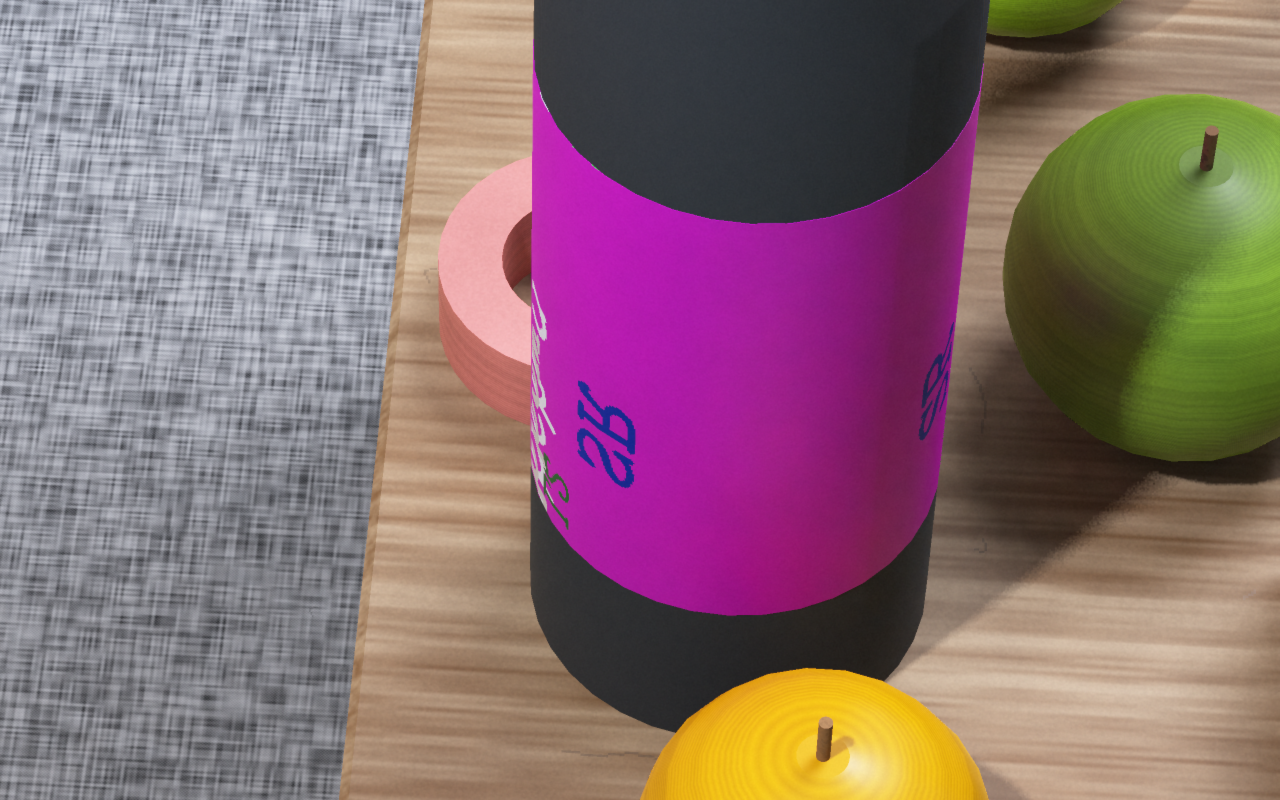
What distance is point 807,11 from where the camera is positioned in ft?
2.697

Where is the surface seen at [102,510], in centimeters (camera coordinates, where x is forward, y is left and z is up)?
(182.3, 18.8, -3.9)

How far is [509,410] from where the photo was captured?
1018 millimetres

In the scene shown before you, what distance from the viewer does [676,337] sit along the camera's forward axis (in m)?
0.882

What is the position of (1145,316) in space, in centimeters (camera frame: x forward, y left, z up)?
(97.0, -9.4, 1.6)

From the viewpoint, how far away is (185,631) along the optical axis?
1.792 meters

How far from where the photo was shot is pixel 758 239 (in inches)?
33.79

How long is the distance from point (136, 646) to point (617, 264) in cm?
93.4

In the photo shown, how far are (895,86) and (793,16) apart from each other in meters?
0.025

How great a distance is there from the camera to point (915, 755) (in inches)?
35.60

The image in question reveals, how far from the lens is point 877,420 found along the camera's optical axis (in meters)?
0.909

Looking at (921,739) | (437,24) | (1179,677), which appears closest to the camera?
(921,739)

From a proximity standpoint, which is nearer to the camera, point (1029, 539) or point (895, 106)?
point (895, 106)

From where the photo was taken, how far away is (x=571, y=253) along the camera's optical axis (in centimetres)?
88.6

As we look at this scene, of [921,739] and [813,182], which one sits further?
[921,739]

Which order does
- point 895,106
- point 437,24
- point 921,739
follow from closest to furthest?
point 895,106
point 921,739
point 437,24

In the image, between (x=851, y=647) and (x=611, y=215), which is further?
(x=851, y=647)

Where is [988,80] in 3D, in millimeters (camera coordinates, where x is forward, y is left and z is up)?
(1076, -72, 66)

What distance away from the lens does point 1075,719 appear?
3.208 feet

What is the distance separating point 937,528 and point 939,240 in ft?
0.431

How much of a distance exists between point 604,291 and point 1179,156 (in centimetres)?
14.5

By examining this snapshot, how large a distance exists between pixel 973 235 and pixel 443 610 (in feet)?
0.463

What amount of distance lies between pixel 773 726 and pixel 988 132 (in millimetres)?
203
